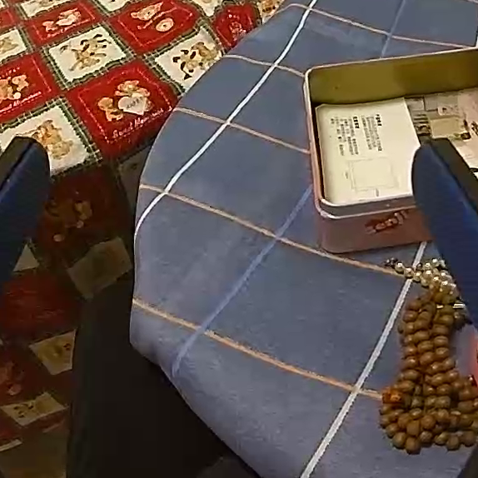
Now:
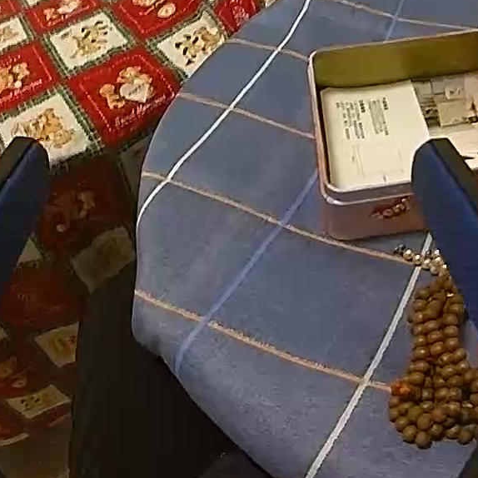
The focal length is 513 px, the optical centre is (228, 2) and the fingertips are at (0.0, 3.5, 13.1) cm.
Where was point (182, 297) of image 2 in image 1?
[180, 305]
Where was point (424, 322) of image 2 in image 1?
[414, 332]
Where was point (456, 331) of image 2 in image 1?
[446, 341]
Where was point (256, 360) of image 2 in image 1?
[251, 367]
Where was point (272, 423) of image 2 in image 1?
[267, 429]
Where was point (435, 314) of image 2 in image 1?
[425, 325]
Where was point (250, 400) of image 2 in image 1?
[244, 407]
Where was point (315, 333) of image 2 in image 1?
[309, 342]
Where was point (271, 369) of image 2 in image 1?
[266, 376]
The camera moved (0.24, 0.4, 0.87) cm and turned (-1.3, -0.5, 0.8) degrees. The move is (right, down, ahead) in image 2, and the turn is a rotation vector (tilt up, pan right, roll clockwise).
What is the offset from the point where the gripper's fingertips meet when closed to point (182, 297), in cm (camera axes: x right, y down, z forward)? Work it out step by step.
Match in image 1: (180, 305)
Lens distortion: too large to triangulate
Depth by eye ≈ 26.1 cm
Right of the camera ≈ -2.6 cm
Down from the camera ≈ 17.1 cm
From the fingertips = (right, down, depth) − fingertips = (-2.6, 17.1, 26.1) − (0.0, 3.5, 13.1) = (-2.6, 13.6, 13.0) cm
Would closing now pinch that exact spot? no
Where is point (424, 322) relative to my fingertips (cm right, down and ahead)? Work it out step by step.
Match in image 1: (414, 332)
Lens distortion: too large to triangulate
Depth by eye ≈ 22.1 cm
Right of the camera ≈ 10.5 cm
Down from the camera ≈ 17.2 cm
From the fingertips = (right, down, depth) − fingertips = (10.5, 17.2, 22.1) − (0.0, 3.5, 13.1) = (10.5, 13.7, 9.0) cm
Would closing now pinch that exact spot? no
